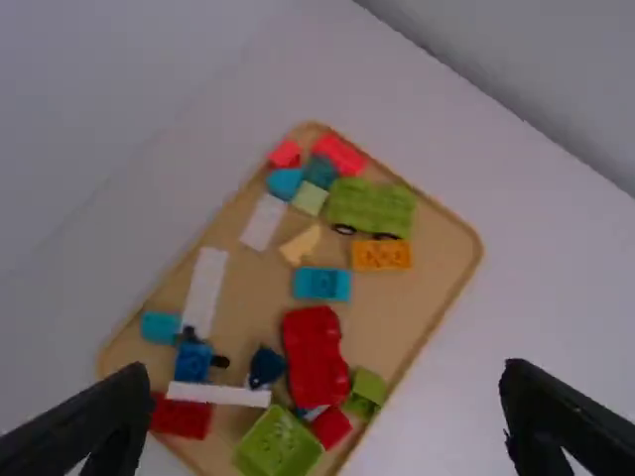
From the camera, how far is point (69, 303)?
1.389ft

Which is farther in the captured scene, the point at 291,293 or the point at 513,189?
the point at 513,189

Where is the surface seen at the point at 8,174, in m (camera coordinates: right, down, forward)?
(-0.290, -0.062, 0.350)

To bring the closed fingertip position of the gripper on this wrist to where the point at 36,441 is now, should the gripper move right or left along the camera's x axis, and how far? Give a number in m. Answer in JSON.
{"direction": "left", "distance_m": 0.045}

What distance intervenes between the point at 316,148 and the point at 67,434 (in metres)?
0.419

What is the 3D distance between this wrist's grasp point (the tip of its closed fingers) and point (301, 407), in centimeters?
31.2

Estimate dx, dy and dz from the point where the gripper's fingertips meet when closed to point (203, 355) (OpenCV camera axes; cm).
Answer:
(-12.4, 8.0, 29.4)

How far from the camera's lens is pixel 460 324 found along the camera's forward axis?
1.406ft

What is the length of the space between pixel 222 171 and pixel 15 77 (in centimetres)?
20.7

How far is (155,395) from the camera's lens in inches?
15.02

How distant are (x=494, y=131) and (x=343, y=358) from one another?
33.7cm

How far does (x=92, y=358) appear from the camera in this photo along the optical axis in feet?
1.343

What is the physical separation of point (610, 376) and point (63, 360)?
591 millimetres

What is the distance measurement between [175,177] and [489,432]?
452 millimetres

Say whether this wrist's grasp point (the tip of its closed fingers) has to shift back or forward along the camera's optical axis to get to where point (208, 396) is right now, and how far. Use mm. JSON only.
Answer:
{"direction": "forward", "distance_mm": 268}

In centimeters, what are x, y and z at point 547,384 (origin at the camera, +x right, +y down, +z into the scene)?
(4.5, 2.9, 7.7)

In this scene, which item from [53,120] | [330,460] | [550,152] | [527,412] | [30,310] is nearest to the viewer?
[527,412]

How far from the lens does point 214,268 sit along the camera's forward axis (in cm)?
42.6

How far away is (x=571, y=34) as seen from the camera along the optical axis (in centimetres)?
39.9

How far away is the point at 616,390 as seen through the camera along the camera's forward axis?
416 millimetres

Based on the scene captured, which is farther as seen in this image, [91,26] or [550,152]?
[550,152]

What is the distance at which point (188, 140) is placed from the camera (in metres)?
0.474

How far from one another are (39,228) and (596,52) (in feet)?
2.045

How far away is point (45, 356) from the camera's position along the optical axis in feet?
1.344

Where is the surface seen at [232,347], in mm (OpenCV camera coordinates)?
(-99, 112, 411)

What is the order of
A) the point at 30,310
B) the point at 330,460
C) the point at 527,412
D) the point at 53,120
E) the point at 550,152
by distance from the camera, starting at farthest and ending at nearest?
1. the point at 550,152
2. the point at 30,310
3. the point at 330,460
4. the point at 53,120
5. the point at 527,412

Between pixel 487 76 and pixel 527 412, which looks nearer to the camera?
pixel 527 412
